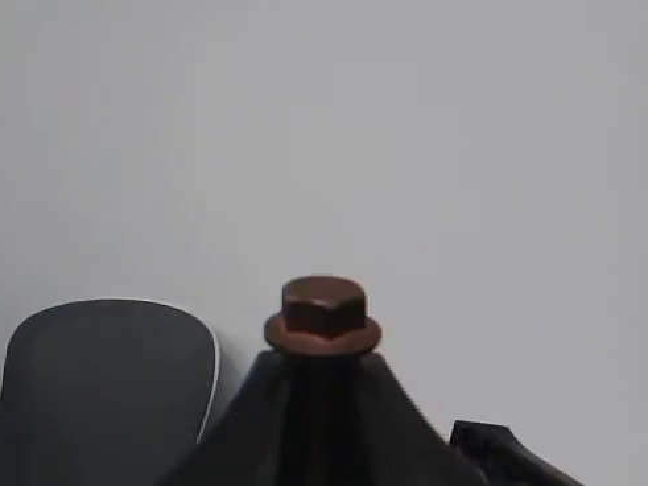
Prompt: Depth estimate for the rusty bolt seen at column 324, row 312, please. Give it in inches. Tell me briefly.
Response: Somewhere near 4 inches.

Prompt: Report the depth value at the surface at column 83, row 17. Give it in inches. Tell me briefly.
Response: Looks like 44 inches.

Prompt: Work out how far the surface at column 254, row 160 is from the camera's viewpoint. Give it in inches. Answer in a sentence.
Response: The surface at column 254, row 160 sits about 36 inches away.

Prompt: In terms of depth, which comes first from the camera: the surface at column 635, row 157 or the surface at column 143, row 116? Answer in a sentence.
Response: The surface at column 635, row 157 is closest.

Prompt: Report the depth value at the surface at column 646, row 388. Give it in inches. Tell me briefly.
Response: Close to 27 inches.

